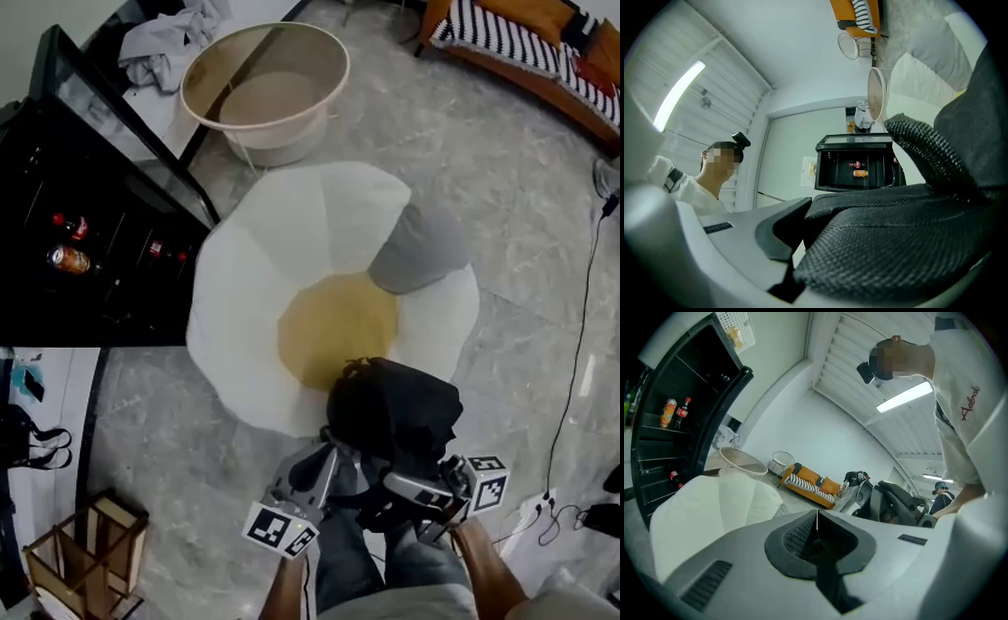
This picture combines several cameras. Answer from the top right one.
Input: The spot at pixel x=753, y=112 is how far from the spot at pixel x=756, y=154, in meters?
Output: Going straight from the spot at pixel x=756, y=154 to the spot at pixel x=753, y=112 covers 1.133 m.
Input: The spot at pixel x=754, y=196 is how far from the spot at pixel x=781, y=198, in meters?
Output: Going straight from the spot at pixel x=781, y=198 to the spot at pixel x=754, y=196 covers 0.770 m.
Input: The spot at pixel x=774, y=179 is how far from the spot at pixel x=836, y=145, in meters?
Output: Going straight from the spot at pixel x=836, y=145 to the spot at pixel x=774, y=179 covers 1.428 m.
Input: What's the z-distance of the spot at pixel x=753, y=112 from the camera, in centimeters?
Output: Looking through the camera, the spot at pixel x=753, y=112 is about 198.1 cm away.
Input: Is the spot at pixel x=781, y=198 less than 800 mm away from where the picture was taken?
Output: no
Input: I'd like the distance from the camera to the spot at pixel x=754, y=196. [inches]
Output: Looking through the camera, the spot at pixel x=754, y=196 is about 65.9 in away.
